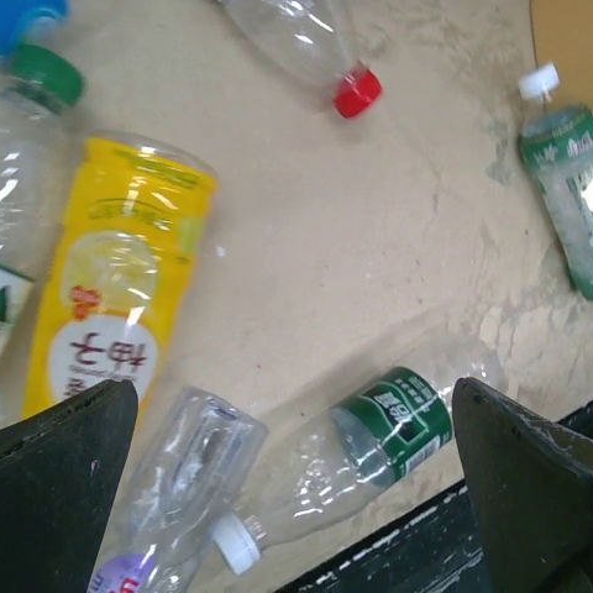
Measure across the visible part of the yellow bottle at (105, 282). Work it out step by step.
Physical size ≈ 5.9 cm
Opposite edges: (52, 268), (179, 303)
Apparent size = sqrt((179 - 52)^2 + (303 - 268)^2) = 132 px
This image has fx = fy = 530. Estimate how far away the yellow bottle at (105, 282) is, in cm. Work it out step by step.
Depth = focal length * physical size / apparent size = 530 * 5.9 / 132 = 23.7 cm
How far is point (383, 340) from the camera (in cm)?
40.3
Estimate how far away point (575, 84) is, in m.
0.466
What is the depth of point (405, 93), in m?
0.409
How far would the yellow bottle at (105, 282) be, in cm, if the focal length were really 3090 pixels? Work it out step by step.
Depth = focal length * physical size / apparent size = 3090 * 5.9 / 132 = 138.1 cm
